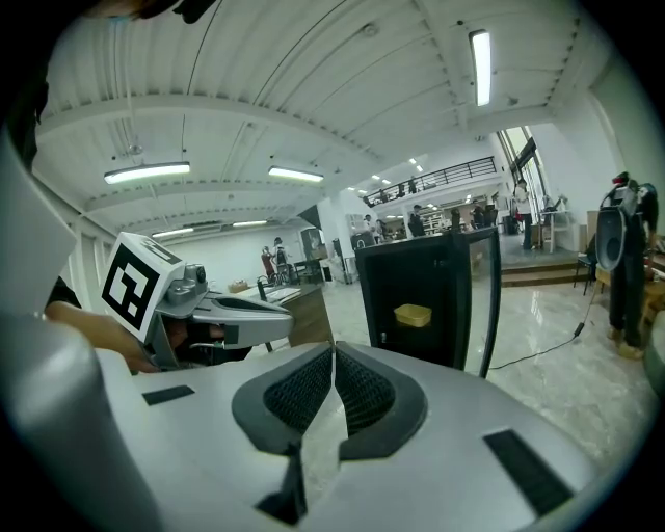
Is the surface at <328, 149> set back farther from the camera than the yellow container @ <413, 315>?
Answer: yes
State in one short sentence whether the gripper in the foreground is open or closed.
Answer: The gripper is closed, or nearly so, with its jaw tips together.
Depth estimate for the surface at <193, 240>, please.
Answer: ~14 ft
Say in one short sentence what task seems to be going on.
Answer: Someone seems to be using hand-held grippers at an open, dark, microwave-like box with a yellow container inside, perhaps to put the container in or take it out.
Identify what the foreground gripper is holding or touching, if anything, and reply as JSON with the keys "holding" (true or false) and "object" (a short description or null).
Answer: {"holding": false, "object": null}
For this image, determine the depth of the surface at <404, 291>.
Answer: ~2 ft
